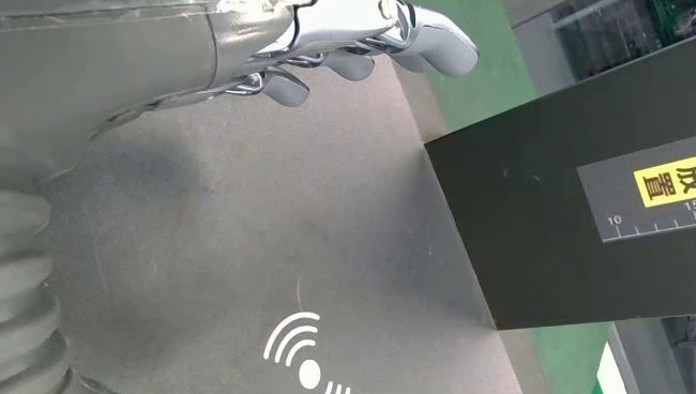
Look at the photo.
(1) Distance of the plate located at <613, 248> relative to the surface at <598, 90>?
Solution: Somewhere around 9.5 centimeters.
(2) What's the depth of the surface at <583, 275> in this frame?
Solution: Depth: 28.7 centimeters.
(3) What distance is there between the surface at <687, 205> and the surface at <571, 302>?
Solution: Straight line: 9.3 centimeters.
